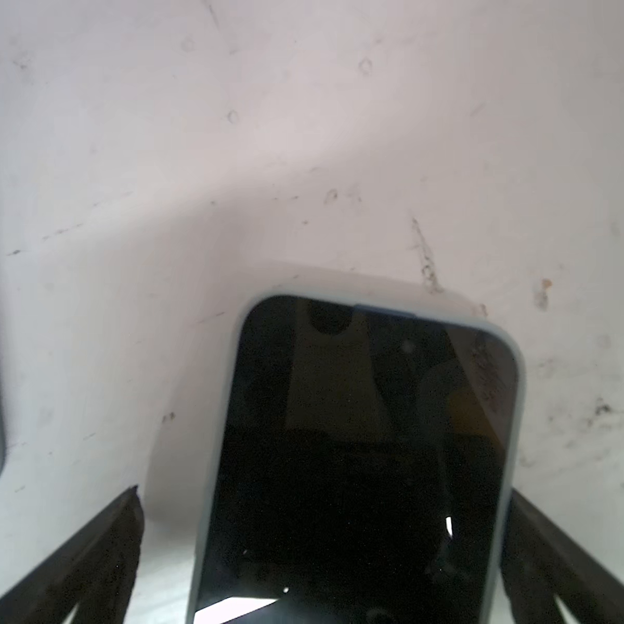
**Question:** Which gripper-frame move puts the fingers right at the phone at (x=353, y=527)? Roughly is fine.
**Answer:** You'd move 1 centimeter right, 0 centimeters down and 0 centimeters back.

